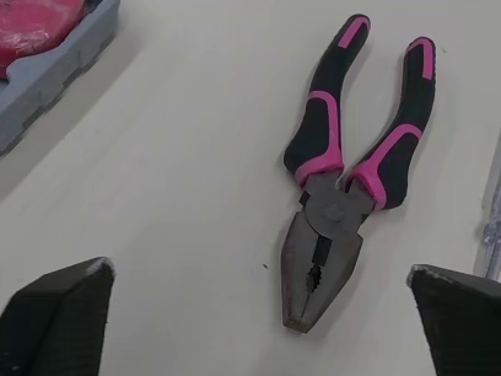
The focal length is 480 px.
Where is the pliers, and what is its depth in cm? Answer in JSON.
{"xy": [321, 248], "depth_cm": 17.4}
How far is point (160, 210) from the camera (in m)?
0.188
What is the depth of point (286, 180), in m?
0.201
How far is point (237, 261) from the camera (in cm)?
18.3
